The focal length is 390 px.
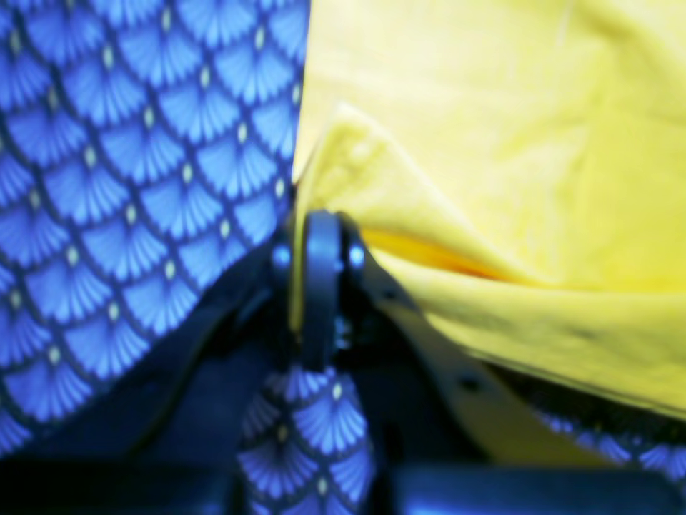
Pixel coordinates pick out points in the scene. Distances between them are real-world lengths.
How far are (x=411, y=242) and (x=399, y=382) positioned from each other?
0.287ft

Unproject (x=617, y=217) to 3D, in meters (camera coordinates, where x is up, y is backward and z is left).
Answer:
(0.017, -0.180, -0.118)

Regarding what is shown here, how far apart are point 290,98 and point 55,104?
0.319 feet

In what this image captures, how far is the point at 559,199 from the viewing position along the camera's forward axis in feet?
0.58

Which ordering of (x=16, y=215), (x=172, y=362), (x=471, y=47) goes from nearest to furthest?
(x=172, y=362), (x=16, y=215), (x=471, y=47)

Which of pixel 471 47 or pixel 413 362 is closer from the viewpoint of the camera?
pixel 413 362

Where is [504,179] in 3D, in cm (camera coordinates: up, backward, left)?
(3.4, -17.4, -6.9)

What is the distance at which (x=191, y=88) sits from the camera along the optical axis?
0.16 m

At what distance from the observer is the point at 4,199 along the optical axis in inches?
5.69

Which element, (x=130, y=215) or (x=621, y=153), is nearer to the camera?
(x=130, y=215)

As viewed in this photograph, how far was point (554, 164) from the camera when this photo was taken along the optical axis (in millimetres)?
177

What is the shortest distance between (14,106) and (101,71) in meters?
0.04

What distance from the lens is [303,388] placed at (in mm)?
158

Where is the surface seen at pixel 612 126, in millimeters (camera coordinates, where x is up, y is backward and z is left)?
(57, -181, -117)

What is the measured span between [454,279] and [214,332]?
0.10 meters

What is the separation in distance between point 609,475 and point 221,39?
7.14 inches

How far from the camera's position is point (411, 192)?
0.15m

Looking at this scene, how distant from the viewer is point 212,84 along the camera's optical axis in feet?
0.52

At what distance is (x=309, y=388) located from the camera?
0.16 m

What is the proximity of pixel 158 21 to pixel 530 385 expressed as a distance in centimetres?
21.5

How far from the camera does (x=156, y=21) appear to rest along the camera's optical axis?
156mm

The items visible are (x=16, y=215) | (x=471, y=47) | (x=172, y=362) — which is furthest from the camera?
(x=471, y=47)

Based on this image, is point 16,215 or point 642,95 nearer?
point 16,215
